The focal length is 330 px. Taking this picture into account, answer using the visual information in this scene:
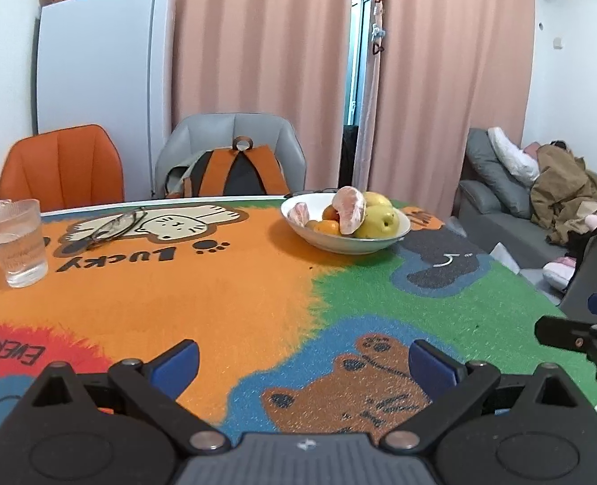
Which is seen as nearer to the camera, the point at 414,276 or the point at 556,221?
the point at 414,276

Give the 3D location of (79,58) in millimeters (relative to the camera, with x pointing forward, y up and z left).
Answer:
(878, 685, 795)

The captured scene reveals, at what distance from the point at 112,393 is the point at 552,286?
132.7 centimetres

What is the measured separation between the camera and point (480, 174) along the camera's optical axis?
1.985m

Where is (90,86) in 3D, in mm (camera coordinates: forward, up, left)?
(939, 582, 753)

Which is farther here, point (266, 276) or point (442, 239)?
point (442, 239)

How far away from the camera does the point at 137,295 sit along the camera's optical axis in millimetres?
339

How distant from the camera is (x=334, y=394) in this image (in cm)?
24.0

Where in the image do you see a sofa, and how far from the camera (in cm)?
(511, 228), 166.5 cm

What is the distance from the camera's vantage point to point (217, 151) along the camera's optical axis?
0.951 m

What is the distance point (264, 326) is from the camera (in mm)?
312

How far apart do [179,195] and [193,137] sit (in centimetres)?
23.7

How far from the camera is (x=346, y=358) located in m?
0.279

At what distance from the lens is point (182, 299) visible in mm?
341

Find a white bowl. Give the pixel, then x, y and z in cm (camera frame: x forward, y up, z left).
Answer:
[372, 245], at (43.2, -0.4, -9.7)

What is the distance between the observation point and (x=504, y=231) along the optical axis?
1.681m

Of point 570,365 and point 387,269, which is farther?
point 387,269

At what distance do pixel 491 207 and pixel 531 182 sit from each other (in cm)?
34.7

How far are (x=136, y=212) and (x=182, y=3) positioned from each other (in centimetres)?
133.4
